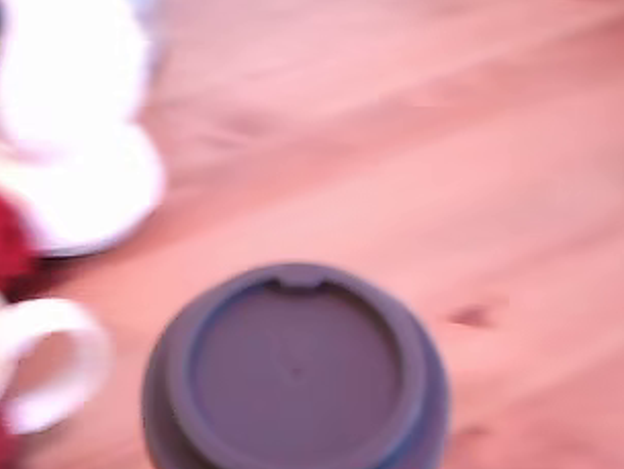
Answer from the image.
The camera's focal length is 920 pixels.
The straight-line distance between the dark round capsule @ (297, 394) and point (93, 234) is 11.9 inches.
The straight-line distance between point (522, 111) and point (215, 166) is 6.5 inches.
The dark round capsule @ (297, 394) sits 3.6 inches from the camera.
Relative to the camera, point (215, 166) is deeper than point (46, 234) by 3.0 inches.
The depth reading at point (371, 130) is 18.6 inches.
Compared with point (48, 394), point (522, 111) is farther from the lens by 6.9 inches.
